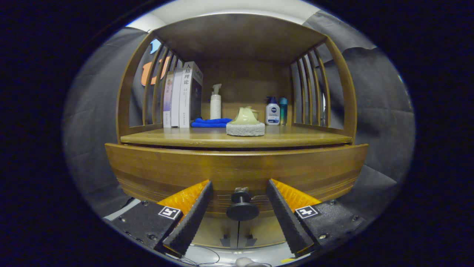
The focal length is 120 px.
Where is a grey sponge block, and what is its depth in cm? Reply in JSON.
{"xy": [254, 130], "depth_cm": 19.6}
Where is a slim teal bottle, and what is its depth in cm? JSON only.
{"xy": [283, 102], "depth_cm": 47.6}
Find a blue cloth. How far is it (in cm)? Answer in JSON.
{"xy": [217, 122], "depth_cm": 36.8}
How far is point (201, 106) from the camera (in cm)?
48.6
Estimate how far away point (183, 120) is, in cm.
34.8
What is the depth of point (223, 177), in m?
0.14
